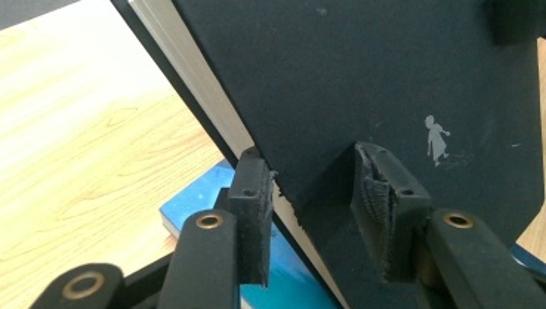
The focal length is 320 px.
In terms of depth, which comes first from the camera: the spot at column 447, row 161 or the black book at column 381, row 70? -> black book at column 381, row 70
Measure the straight-line distance from the black book at column 381, row 70 to the spot at column 283, row 192. In mm, please. -> 52
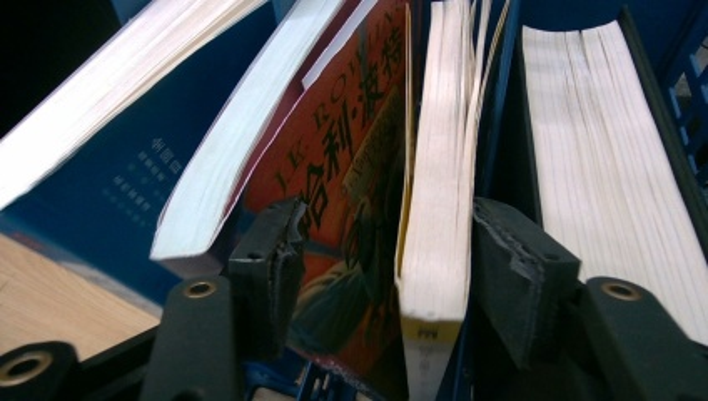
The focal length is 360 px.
In terms of depth, which comes first from the camera: the spot at column 555, row 59 or the spot at column 616, row 229? -> spot at column 616, row 229
Measure the straight-line distance from the spot at column 87, row 249 to the white-edged book at column 242, row 126. In mm, please. -> 72
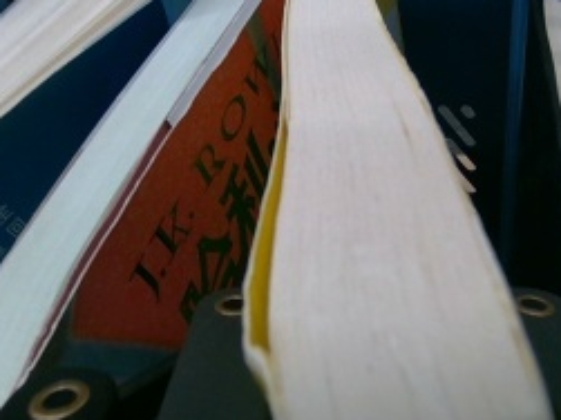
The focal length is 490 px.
In terms of depth, which comes first from the camera: the spot at column 508, row 233 or the spot at column 1, row 302? -> spot at column 1, row 302
Measure the straight-line distance from the spot at column 546, row 74 to the spot at column 79, row 199. In mm, please. -> 112
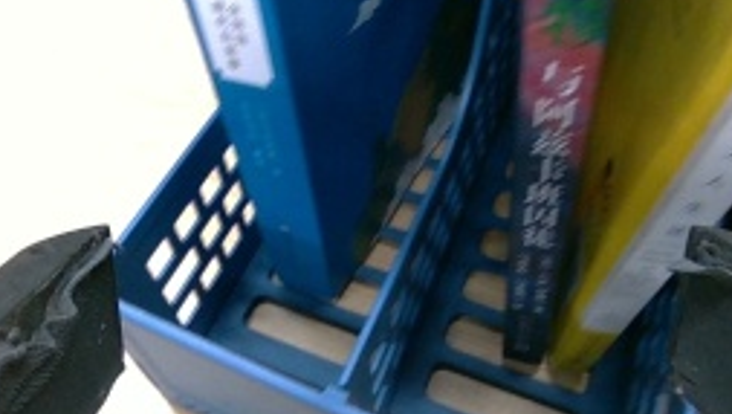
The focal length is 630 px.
In terms of depth, which comes first from the camera: the spot at column 366, row 296 or the yellow book at column 727, row 50? -> yellow book at column 727, row 50
Measure the straight-line distance from the spot at column 481, row 334 to the yellow book at column 727, row 50. In mm, please. -> 163
